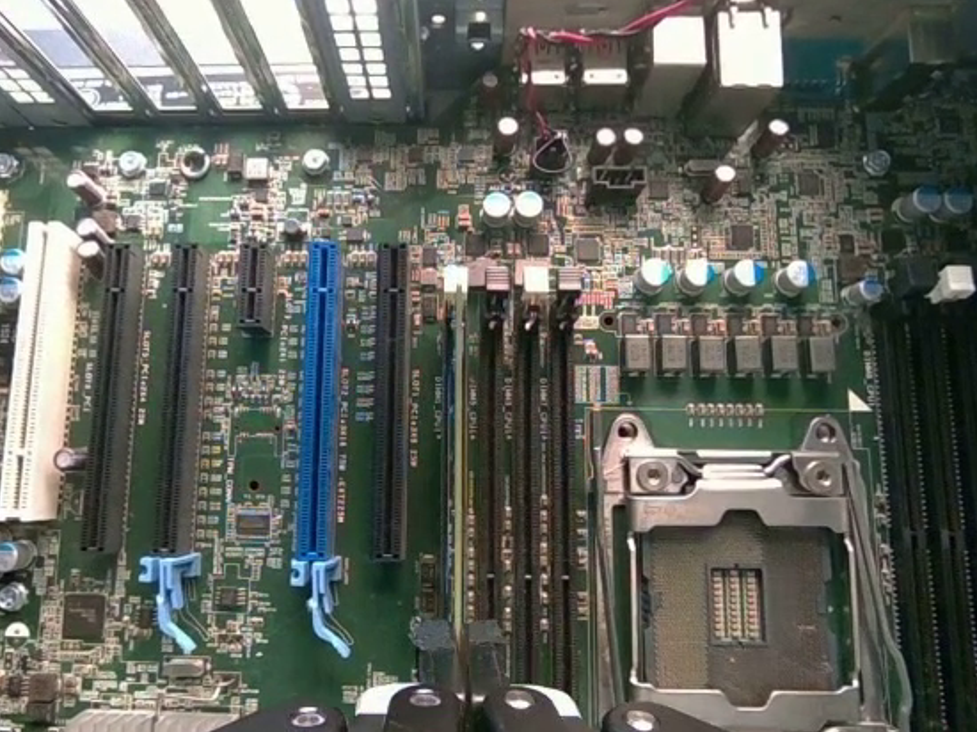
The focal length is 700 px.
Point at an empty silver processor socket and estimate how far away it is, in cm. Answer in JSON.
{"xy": [738, 588], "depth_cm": 19.2}
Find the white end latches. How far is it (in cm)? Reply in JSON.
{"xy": [457, 279], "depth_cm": 19.1}
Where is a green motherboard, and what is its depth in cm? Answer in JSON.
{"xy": [240, 535], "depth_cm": 20.1}
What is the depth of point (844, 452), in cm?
19.7
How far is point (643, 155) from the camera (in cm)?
21.5
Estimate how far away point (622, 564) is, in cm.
19.4
